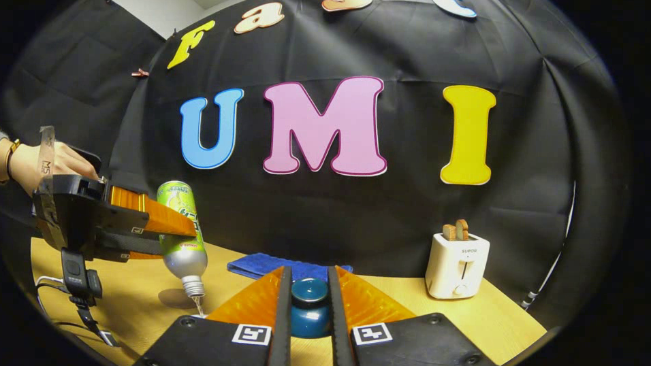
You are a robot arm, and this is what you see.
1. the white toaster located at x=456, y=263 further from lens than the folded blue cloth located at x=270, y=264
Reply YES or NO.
NO.
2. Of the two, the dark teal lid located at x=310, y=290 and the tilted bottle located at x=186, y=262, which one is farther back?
The tilted bottle.
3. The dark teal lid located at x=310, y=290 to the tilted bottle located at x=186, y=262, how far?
Roughly 20.5 cm.
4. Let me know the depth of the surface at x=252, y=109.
Roughly 70.0 cm.
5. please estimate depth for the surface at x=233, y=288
Roughly 46.9 cm.
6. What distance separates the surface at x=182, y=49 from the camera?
Roughly 92.7 cm.
